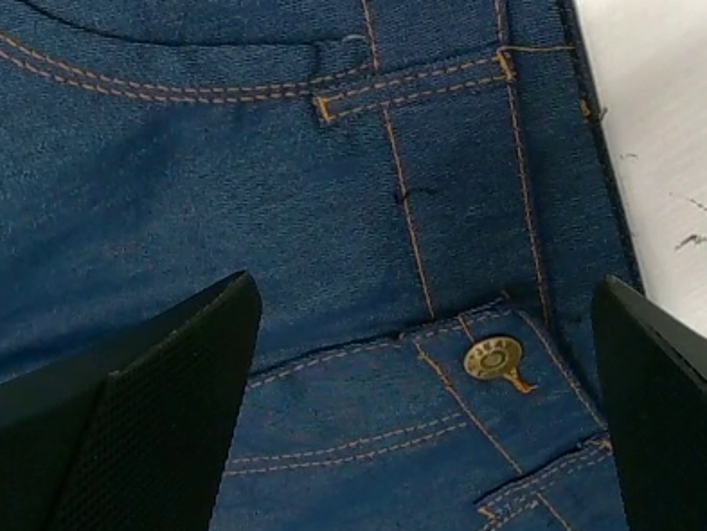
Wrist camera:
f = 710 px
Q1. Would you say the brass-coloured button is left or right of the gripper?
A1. right

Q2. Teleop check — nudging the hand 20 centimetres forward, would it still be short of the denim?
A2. no

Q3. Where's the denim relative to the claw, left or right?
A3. left

